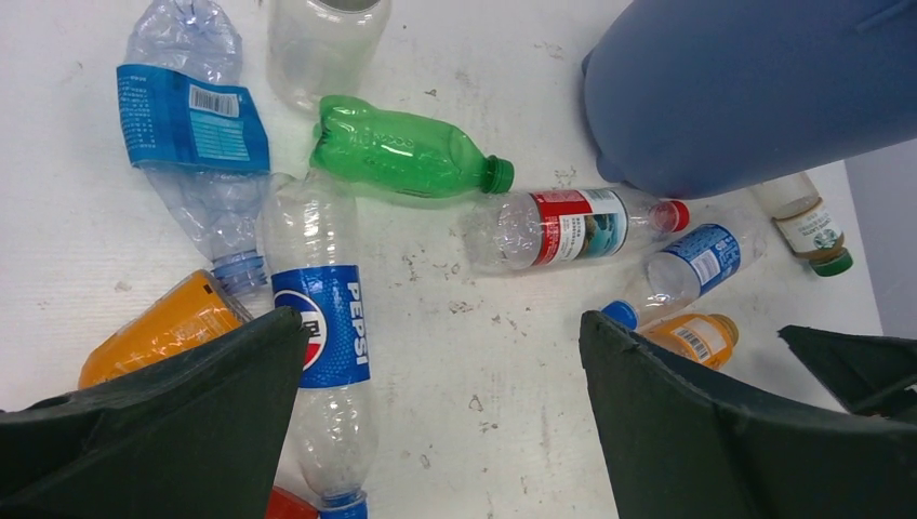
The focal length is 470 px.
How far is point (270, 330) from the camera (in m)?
0.121
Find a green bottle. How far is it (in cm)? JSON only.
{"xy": [402, 151], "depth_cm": 33.5}
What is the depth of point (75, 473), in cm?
6.0
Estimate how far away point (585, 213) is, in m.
0.379
